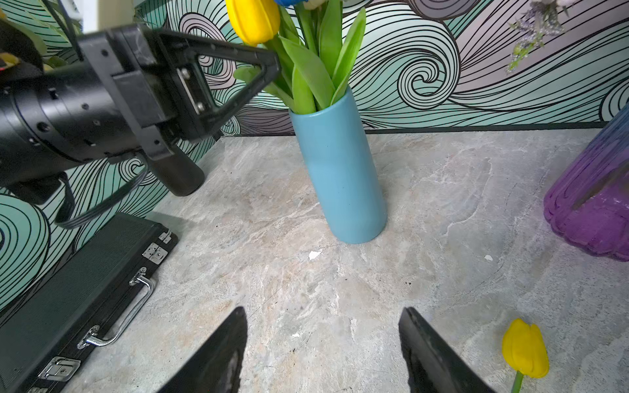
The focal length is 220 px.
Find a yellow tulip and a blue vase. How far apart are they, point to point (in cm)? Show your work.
Yellow tulip: at (254, 15), depth ≈ 16.0 cm
Blue vase: at (328, 131), depth ≈ 23.2 cm
Offset in the image plane ≈ 8.3 cm
Depth offset = 23.2 − 16.0 = 7.2 cm
Straight-line distance = √(offset in the image plane² + depth offset²) = √(8.3² + 7.2²) = 11.0 cm
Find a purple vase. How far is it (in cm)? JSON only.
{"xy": [575, 202], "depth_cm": 24.9}
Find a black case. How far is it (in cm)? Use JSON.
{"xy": [84, 298], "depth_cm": 39.5}
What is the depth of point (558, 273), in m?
0.26
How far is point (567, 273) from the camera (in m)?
0.26
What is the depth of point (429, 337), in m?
0.07
